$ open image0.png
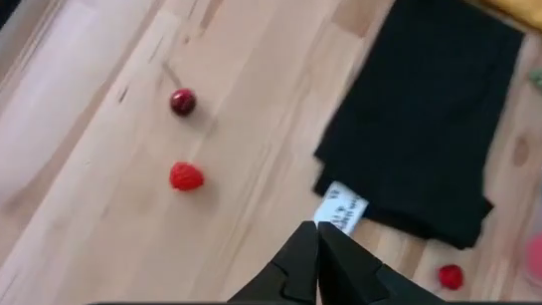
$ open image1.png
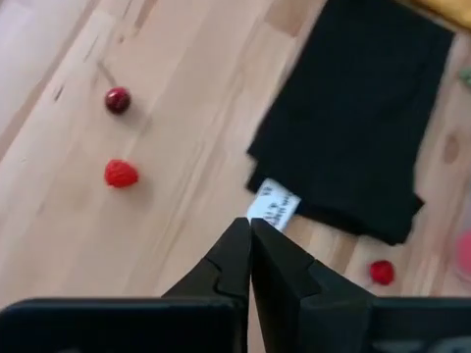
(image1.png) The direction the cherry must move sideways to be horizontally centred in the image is right.
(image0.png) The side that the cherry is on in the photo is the left.
